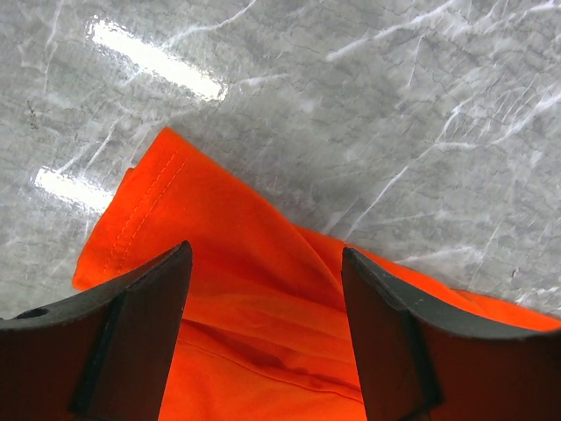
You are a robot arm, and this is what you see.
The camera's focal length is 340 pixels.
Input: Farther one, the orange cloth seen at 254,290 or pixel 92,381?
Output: the orange cloth seen at 254,290
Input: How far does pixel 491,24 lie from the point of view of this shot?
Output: 0.194 metres
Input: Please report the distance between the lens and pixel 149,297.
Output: 0.103 metres
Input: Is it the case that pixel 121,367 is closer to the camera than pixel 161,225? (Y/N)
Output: Y
